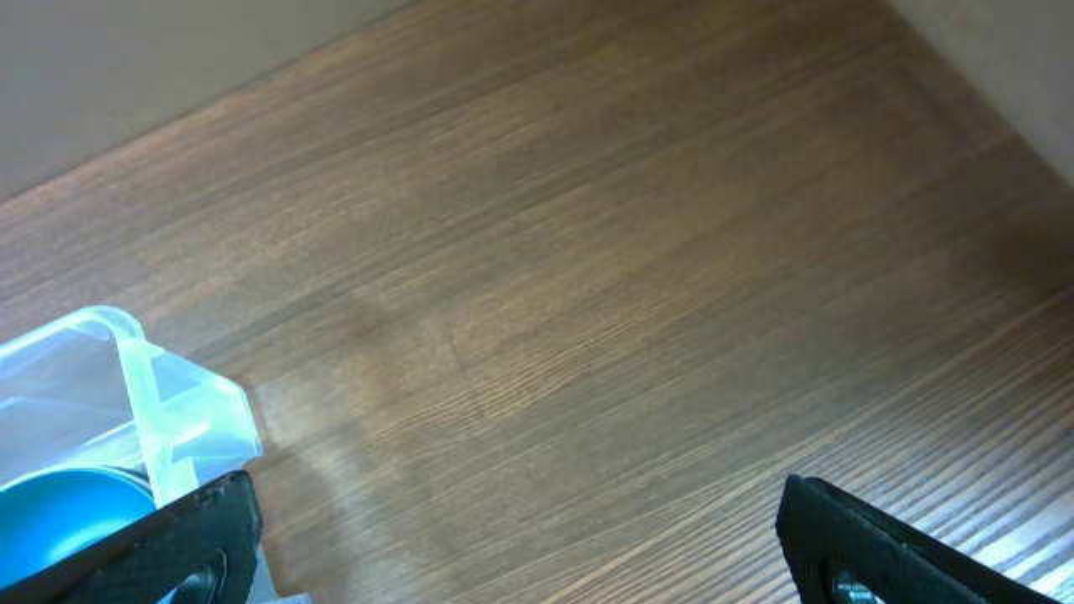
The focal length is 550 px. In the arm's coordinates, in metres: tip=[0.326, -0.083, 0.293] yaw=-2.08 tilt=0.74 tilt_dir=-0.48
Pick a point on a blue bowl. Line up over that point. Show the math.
Blue bowl: pixel (64, 505)
Where the gripper would land: (547, 480)
Offset right in the image ≈ -0.316 m
Offset up in the image ≈ -0.018 m
Image right, in the arm's axes = (cos(yaw), sin(yaw)) = (cos(-2.08), sin(-2.08)) = (-0.487, -0.873)
Image up, in the arm's axes = (-sin(yaw), cos(yaw)) = (0.873, -0.487)
Move = offset right × image right + offset up × image up = -0.316 × (-0.487, -0.873) + (-0.018) × (0.873, -0.487) = (0.138, 0.285) m
Target = tip + move = (0.326, -0.083) + (0.138, 0.285) = (0.464, 0.202) m
Length of the move = √(0.138² + 0.285²) = 0.317 m
Already lined up (within 0.02 m)? 0.317 ≥ 0.02, so no
